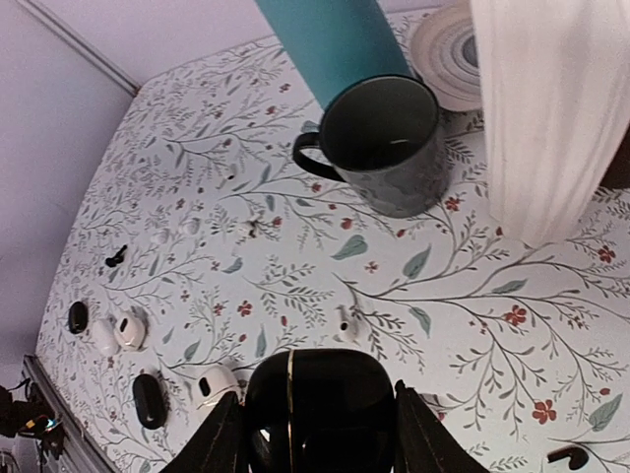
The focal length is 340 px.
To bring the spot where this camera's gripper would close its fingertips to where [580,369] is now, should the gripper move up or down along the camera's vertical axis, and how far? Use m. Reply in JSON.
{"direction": "down", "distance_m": 0.043}

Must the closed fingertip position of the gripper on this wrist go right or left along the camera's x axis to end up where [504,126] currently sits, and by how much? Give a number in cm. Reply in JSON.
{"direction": "right", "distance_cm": 8.8}

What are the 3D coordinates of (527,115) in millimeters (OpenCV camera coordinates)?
(88, -49, 115)

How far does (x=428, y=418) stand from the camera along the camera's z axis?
0.237 ft

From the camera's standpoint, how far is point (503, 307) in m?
0.22

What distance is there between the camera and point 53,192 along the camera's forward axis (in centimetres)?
61.7

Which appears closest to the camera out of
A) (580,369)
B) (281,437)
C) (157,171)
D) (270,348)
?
(281,437)

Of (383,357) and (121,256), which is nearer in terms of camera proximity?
(383,357)

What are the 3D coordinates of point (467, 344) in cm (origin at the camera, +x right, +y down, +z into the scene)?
(11.1, 8.1, 22.2)

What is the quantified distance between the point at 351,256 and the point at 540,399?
19.5cm

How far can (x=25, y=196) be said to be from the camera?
55.4 centimetres

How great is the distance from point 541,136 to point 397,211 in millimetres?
152

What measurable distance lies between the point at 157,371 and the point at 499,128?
1.333 feet

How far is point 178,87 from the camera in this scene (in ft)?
1.95

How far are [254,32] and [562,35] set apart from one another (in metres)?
0.55

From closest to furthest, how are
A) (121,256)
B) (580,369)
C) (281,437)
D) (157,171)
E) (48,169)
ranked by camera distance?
(281,437), (580,369), (121,256), (157,171), (48,169)

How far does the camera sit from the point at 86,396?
397mm

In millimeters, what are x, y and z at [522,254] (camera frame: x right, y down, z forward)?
(158, 16, 225)

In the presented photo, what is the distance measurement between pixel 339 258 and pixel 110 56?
0.78 metres

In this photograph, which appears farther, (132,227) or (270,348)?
(132,227)

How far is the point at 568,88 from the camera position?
8.7cm

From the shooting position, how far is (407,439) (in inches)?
2.89

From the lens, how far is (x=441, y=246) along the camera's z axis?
0.26 m

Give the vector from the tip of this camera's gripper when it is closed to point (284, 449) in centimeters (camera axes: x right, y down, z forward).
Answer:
(-0.9, 0.2, -2.0)

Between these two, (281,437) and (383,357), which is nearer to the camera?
(281,437)

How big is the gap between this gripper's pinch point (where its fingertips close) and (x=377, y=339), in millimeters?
170

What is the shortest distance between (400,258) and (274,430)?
0.21 m
